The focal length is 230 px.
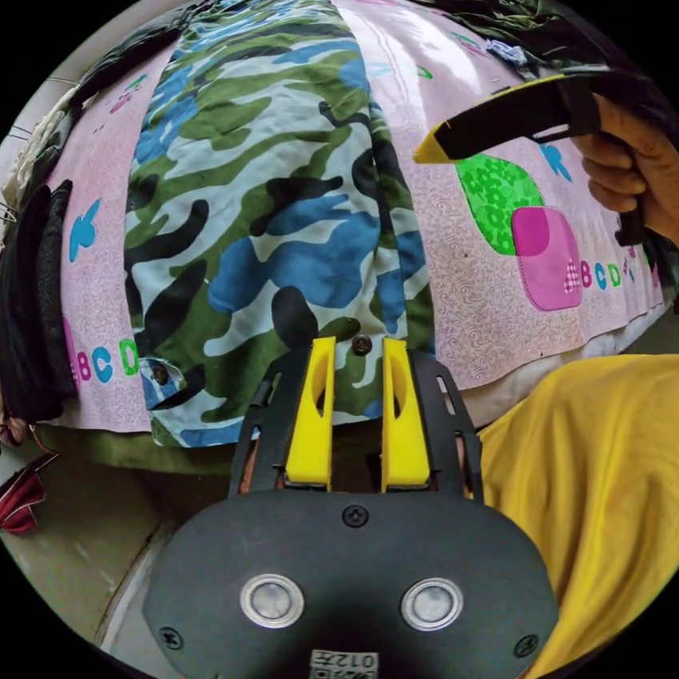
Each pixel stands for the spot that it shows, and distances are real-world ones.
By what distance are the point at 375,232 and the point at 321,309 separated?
0.257 ft

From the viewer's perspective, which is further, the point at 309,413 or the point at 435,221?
the point at 435,221

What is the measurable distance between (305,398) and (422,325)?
0.147 meters

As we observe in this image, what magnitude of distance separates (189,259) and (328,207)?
12.4 centimetres

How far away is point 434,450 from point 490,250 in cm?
22.2

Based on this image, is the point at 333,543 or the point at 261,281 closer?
the point at 333,543

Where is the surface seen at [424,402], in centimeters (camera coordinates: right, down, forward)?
(3.3, 2.5, 8.2)

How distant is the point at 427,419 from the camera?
0.076 metres

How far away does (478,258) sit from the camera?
19.4 centimetres

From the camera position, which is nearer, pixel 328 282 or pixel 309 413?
pixel 309 413

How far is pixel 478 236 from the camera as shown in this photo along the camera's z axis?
0.191 metres

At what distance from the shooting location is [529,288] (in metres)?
0.200

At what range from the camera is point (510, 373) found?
0.692ft

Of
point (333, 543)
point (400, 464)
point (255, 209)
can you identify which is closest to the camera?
point (333, 543)

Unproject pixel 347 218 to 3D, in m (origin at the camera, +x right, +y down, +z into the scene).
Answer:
(0.006, -0.098, 0.167)

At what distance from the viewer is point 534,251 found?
195mm

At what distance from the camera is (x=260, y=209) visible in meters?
0.158

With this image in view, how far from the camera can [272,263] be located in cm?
17.0

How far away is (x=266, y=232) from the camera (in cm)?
16.4

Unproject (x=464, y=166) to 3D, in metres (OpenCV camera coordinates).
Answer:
(0.136, -0.193, 0.181)

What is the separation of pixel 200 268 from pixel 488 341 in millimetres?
280

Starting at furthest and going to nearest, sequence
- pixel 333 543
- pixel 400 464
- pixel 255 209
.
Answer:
pixel 255 209 > pixel 400 464 > pixel 333 543

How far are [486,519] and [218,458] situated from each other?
0.823ft
